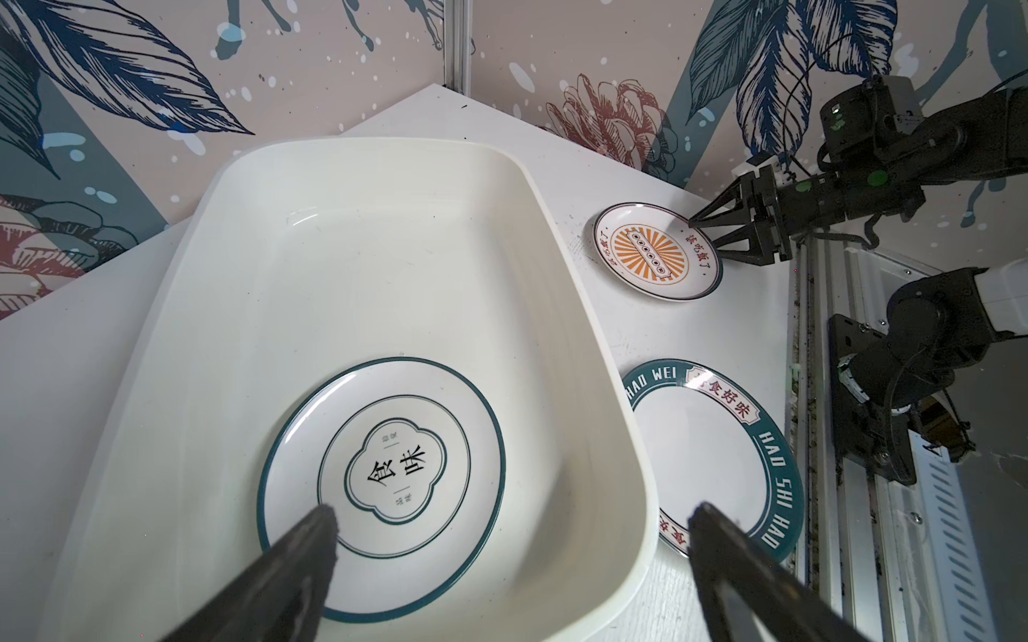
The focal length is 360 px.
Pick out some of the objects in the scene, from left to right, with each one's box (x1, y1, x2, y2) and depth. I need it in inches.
1. white plastic tub: [41, 138, 656, 642]; 16.0 in
2. white plate: [258, 357, 505, 622]; 11.9 in
3. white plate: [594, 203, 722, 301]; 20.3 in
4. white plate: [623, 359, 805, 561]; 14.0 in

